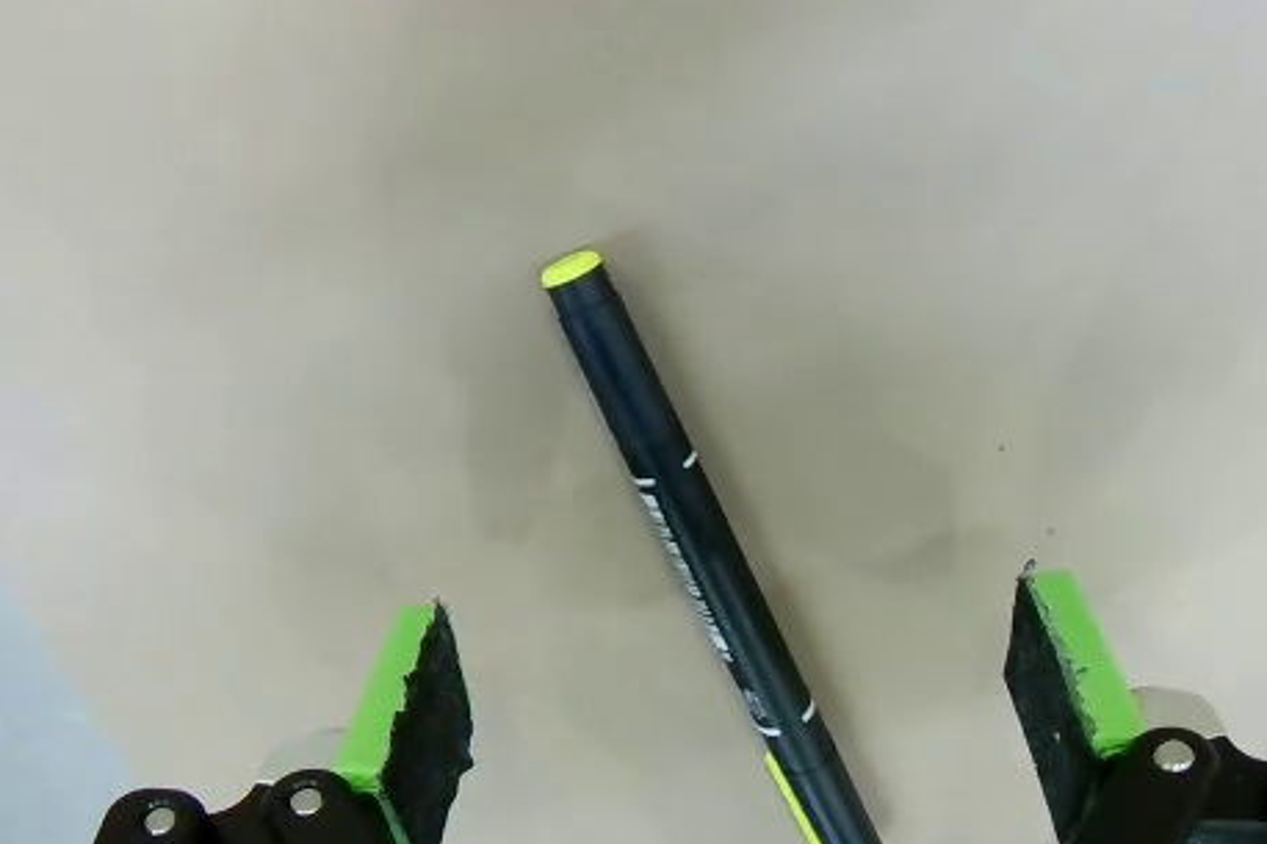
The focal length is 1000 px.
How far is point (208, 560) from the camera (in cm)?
17.3
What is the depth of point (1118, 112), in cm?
13.9
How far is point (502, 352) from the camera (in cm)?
15.6
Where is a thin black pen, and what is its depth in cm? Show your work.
Pixel: (706, 557)
Opposite edges: (685, 583), (745, 554)
Span in pixels = sqrt((745 - 685)**2 + (583 - 554)**2) = 67 px
Actual span ~ 1.1 cm
Depth = focal length * actual span / span in pixels = 1000 * 1.1 / 67 = 16.4 cm
